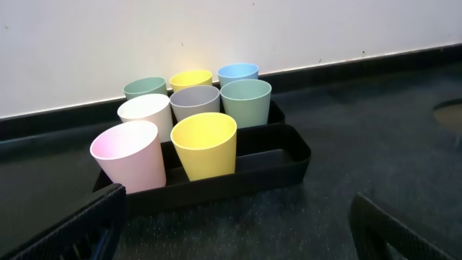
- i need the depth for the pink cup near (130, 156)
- 250 mm
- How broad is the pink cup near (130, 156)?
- 69 mm
